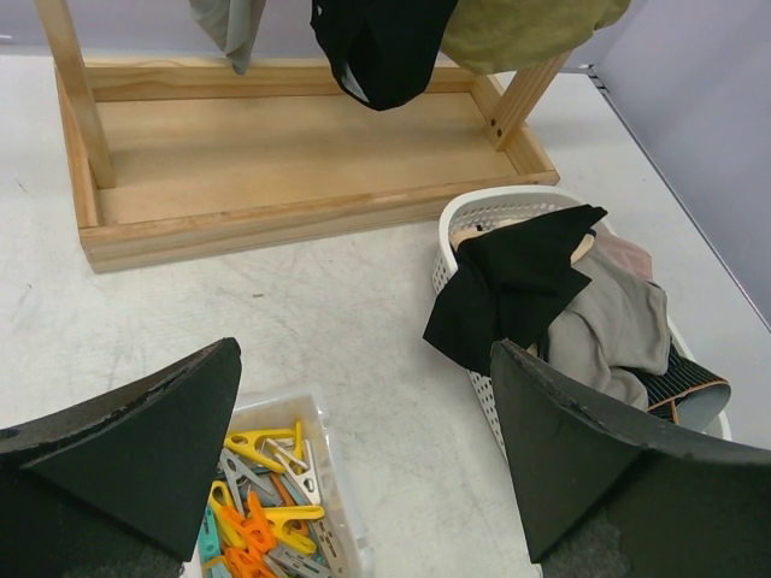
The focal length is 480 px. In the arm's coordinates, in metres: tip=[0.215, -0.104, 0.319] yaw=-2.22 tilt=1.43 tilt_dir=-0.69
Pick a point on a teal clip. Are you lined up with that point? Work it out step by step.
Teal clip: at (212, 548)
Spot straight below the gripper: (274, 484)
Gap right in the picture ≈ -0.040 m
Gap up in the picture ≈ -0.048 m
Picture right, in the arm's axes = (cos(yaw), sin(yaw)) = (cos(-2.22), sin(-2.22)) = (-0.605, -0.797)
Picture up, in the arm's axes = (-sin(yaw), cos(yaw)) = (0.797, -0.605)
Move = gap right × picture right + gap up × picture up = -0.040 × (-0.605, -0.797) + (-0.048) × (0.797, -0.605) = (-0.014, 0.061) m
Goal = tip + move = (0.215, -0.104) + (-0.014, 0.061) = (0.201, -0.043) m
Distance to move = √((-0.014)² + 0.061²) = 0.063 m
Lined up (within 0.02 m)? 0.063 ≥ 0.02, so no
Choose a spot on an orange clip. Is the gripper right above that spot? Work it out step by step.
Orange clip: at (298, 524)
Spot straight below the gripper: (274, 484)
Gap right in the picture ≈ 0.023 m
Gap up in the picture ≈ -0.028 m
Picture right, in the arm's axes = (cos(yaw), sin(yaw)) = (cos(-2.22), sin(-2.22)) = (-0.605, -0.797)
Picture up, in the arm's axes = (-sin(yaw), cos(yaw)) = (0.797, -0.605)
Move = gap right × picture right + gap up × picture up = 0.023 × (-0.605, -0.797) + (-0.028) × (0.797, -0.605) = (-0.036, -0.001) m
Goal = tip + move = (0.215, -0.104) + (-0.036, -0.001) = (0.179, -0.105) m
Distance to move = √((-0.036)² + (-0.001)²) = 0.036 m
Lined up (within 0.02 m)? 0.036 ≥ 0.02, so no
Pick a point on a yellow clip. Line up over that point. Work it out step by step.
Yellow clip: at (242, 442)
Spot straight below the gripper: (274, 484)
Gap right in the picture ≈ -0.031 m
Gap up in the picture ≈ 0.031 m
Picture right, in the arm's axes = (cos(yaw), sin(yaw)) = (cos(-2.22), sin(-2.22)) = (-0.605, -0.797)
Picture up, in the arm's axes = (-sin(yaw), cos(yaw)) = (0.797, -0.605)
Move = gap right × picture right + gap up × picture up = -0.031 × (-0.605, -0.797) + 0.031 × (0.797, -0.605) = (0.043, 0.006) m
Goal = tip + move = (0.215, -0.104) + (0.043, 0.006) = (0.258, -0.098) m
Distance to move = √(0.043² + 0.006²) = 0.043 m
Already lined up (within 0.02 m)? 0.043 ≥ 0.02, so no
